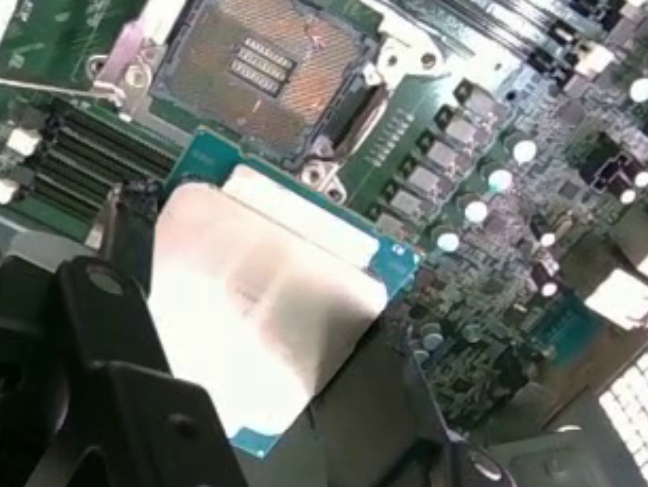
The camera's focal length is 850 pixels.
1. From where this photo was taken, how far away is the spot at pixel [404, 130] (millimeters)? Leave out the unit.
306
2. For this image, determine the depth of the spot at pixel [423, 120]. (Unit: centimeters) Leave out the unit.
30.5
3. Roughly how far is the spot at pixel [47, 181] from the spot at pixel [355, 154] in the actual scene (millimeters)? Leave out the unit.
110
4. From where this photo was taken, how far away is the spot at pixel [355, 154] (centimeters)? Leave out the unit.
30.8
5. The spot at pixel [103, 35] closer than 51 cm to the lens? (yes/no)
Yes
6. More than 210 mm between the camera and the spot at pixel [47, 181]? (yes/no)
Yes
